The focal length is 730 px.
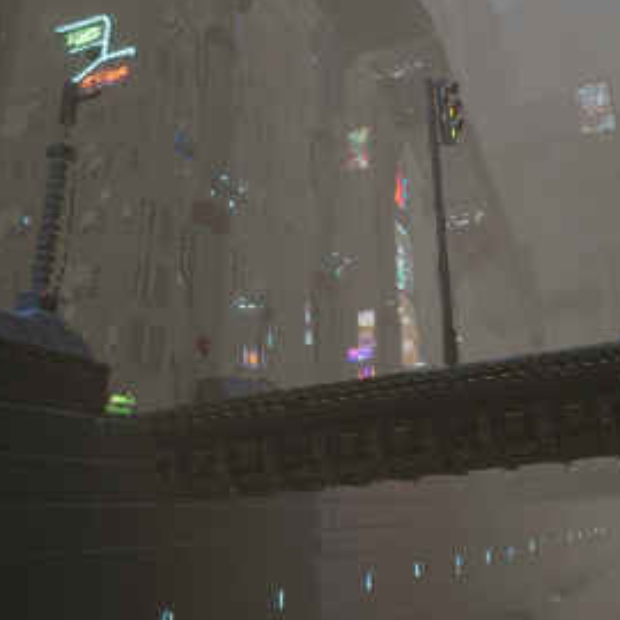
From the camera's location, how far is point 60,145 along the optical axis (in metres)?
20.7

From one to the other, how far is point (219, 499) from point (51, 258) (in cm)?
764

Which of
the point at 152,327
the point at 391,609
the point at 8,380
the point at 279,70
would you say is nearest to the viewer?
the point at 8,380

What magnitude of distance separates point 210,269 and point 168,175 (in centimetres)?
964

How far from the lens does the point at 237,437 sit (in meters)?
19.5

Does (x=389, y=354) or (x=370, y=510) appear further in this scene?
(x=389, y=354)

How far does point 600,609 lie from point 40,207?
6969cm

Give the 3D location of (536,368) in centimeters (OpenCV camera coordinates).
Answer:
(504, 124, 1592)

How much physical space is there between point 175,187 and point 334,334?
11.3 metres

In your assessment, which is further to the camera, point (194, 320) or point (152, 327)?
point (152, 327)

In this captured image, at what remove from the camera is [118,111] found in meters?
39.1

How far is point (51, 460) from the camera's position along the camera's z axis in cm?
1766

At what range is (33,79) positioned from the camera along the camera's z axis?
43313 millimetres

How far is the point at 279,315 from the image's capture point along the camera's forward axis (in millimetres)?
48691

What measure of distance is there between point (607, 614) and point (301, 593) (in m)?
60.0

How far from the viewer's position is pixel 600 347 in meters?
14.6

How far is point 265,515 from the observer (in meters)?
24.6

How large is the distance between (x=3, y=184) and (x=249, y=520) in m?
23.7

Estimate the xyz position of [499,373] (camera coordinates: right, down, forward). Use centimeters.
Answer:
(452, 141, 1713)

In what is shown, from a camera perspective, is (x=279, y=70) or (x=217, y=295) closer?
(x=217, y=295)

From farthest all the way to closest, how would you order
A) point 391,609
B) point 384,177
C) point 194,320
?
point 384,177
point 391,609
point 194,320

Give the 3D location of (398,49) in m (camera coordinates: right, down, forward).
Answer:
(6.03, -17.77, 47.56)

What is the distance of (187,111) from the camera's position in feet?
134
